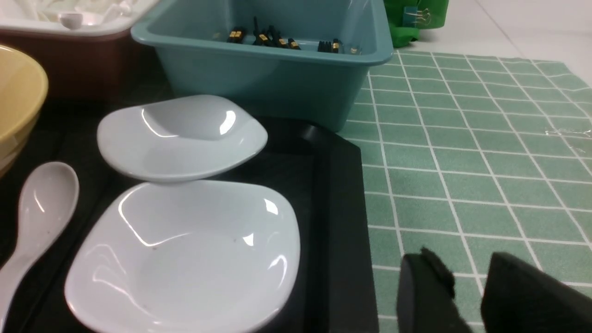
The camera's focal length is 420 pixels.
What's the range from the camera to the surface at (11, 96)?
0.286m
What's the range from the camera to the surface at (47, 288)?
0.250m
What's the range from the camera to the surface at (524, 163)?
0.372m
What's the range from the camera to the surface at (390, 271)?
0.273m
What's the range from the camera to the surface at (246, 95)?
0.386m
What's the range from the camera to the surface at (193, 245)?
0.276m
